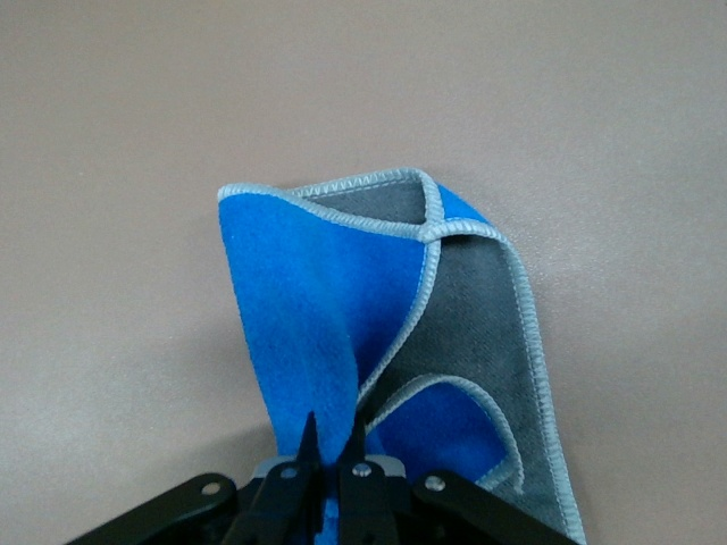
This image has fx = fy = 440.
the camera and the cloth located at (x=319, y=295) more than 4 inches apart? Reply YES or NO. YES.
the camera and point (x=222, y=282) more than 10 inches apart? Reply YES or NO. NO.
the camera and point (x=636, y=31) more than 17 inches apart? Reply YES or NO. NO.
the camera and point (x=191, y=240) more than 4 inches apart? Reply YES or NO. YES.
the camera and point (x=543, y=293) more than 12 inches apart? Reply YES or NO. NO.
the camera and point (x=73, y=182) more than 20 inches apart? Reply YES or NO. NO.
